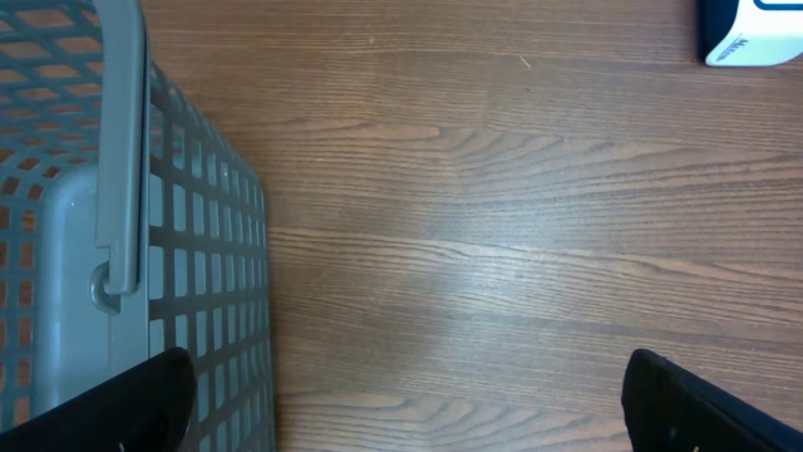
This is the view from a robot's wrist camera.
[INFO] side offset from the fingertips to the grey basket near [134, 245]: 10.9 centimeters to the left
[INFO] the grey basket near [134, 245] ahead of fingertips along the tool axis: 7.4 centimeters
